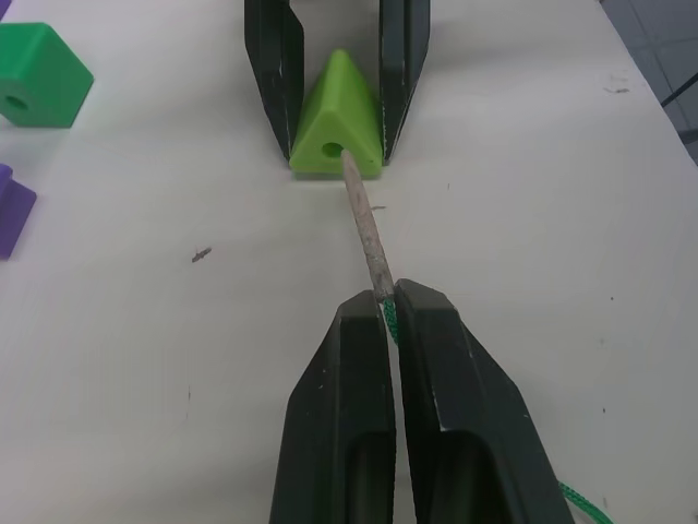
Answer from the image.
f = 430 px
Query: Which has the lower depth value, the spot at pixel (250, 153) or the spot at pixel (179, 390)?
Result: The spot at pixel (179, 390)
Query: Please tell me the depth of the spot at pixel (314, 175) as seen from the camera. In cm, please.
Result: 15.3 cm
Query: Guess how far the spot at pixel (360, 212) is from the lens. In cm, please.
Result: 12.7 cm
